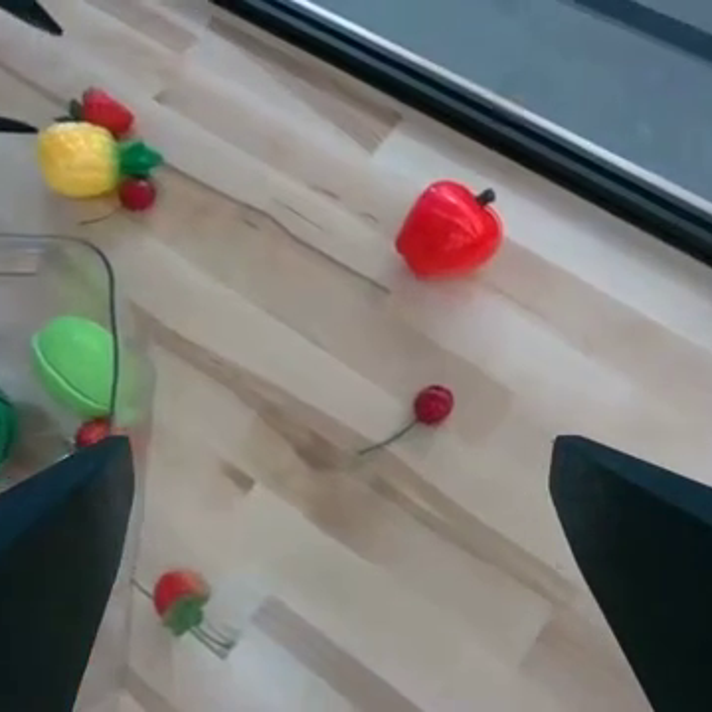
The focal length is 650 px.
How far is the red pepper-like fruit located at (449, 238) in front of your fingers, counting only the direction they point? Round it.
28 cm
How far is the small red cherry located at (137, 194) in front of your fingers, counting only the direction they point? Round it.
35 cm
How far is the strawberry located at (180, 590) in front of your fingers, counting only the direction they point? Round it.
18 cm
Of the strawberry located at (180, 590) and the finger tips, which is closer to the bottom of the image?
the strawberry located at (180, 590)
